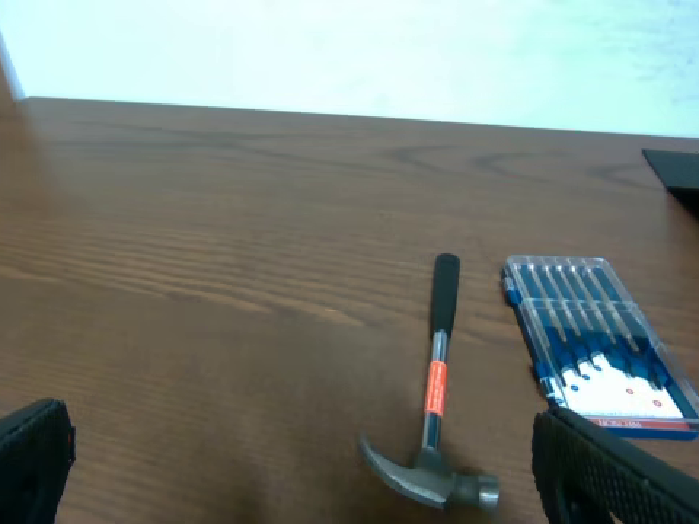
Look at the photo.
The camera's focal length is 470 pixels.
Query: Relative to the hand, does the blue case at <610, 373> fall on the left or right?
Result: right
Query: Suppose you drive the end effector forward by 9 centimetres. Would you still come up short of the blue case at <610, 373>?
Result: yes
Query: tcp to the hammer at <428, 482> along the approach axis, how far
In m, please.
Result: 0.076 metres
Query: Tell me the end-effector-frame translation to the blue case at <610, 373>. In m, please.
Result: right 0.173 metres; down 0.100 metres; forward 0.140 metres
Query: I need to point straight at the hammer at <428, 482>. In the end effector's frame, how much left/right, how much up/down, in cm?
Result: right 5.7 centimetres; down 10.9 centimetres
